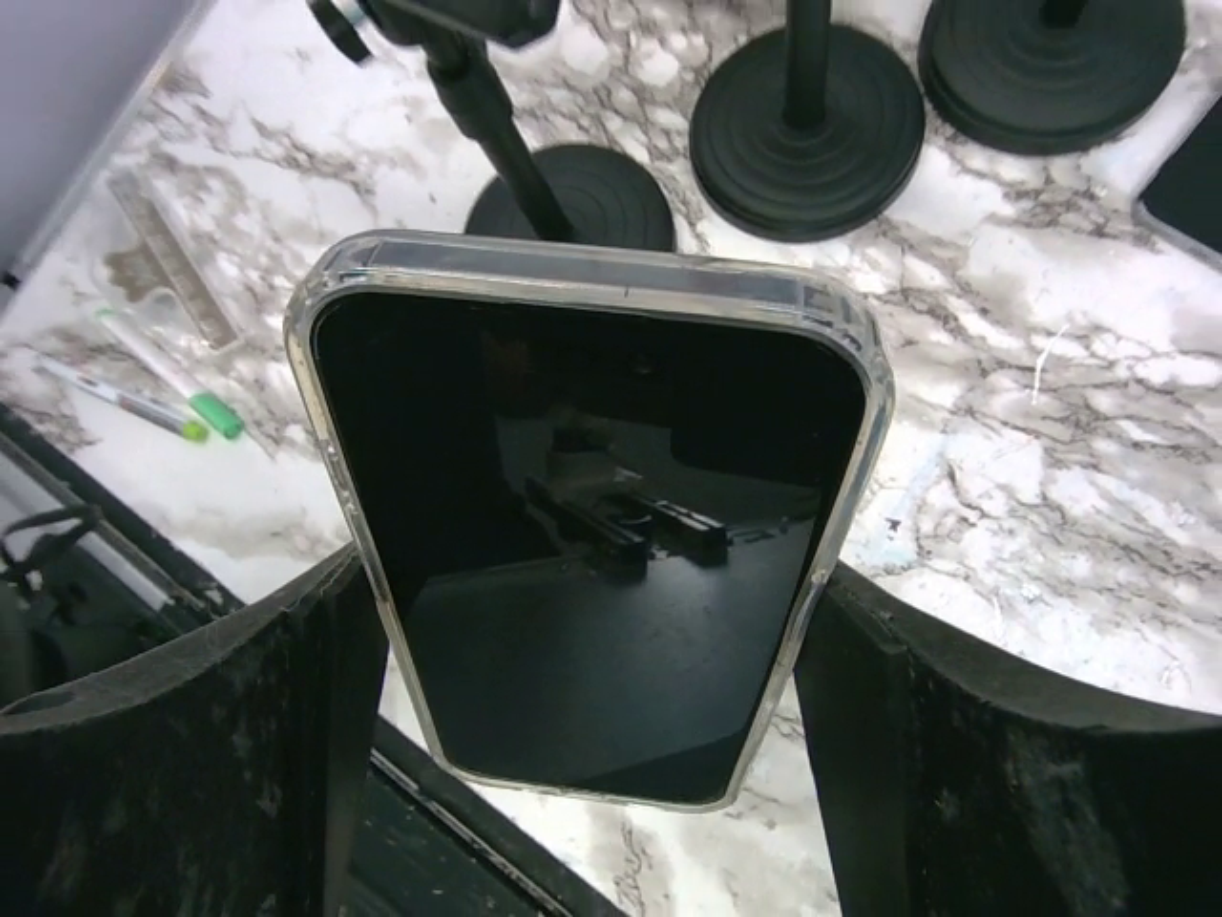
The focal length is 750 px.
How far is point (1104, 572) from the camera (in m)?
0.31
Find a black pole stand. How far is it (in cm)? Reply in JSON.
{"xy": [808, 123], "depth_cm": 35.0}
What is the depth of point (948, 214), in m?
0.35
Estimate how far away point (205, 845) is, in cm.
7.8
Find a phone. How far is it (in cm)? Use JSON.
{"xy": [600, 457], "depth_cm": 10.3}
